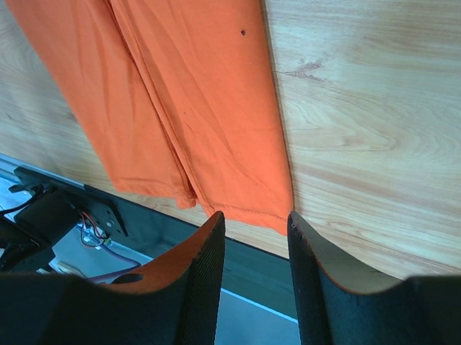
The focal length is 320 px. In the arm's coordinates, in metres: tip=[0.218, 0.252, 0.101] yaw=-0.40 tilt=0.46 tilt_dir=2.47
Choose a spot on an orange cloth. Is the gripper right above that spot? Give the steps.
Orange cloth: at (157, 64)
Going straight down, the gripper lands at: (315, 125)
Error right in the image ≈ -0.120 m
Error up in the image ≈ 0.020 m
Image right, in the arm's axes = (cos(yaw), sin(yaw)) = (cos(-0.40), sin(-0.40)) = (0.921, -0.389)
Image up, in the arm's axes = (-sin(yaw), cos(yaw)) = (0.389, 0.921)
Move = error right * image right + error up * image up = -0.120 * (0.921, -0.389) + 0.020 * (0.389, 0.921) = (-0.103, 0.065) m
Goal = tip + move = (0.218, 0.252) + (-0.103, 0.065) = (0.115, 0.317) m
Length of the move = sqrt((-0.103)^2 + 0.065^2) = 0.122 m
Lined up (within 0.02 m)? 0.122 >= 0.02, so no
